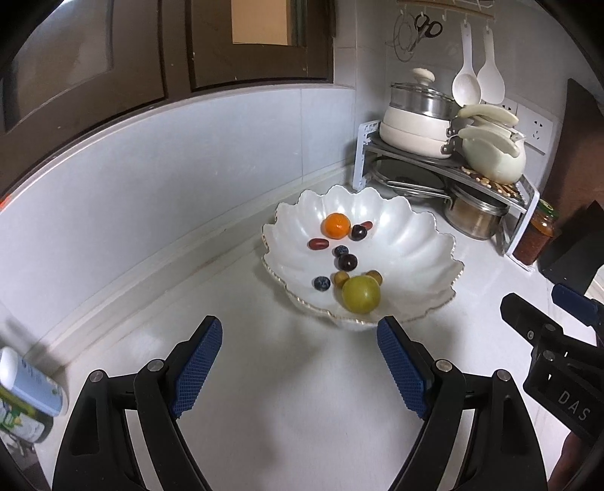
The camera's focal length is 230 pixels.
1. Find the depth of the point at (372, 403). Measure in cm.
20.3 cm
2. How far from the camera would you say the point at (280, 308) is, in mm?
301 mm
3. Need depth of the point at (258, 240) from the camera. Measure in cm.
40.4 cm
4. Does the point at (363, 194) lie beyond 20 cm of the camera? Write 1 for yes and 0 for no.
1
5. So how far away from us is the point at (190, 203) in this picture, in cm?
30.7 cm
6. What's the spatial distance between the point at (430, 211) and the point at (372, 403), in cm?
44.3 cm
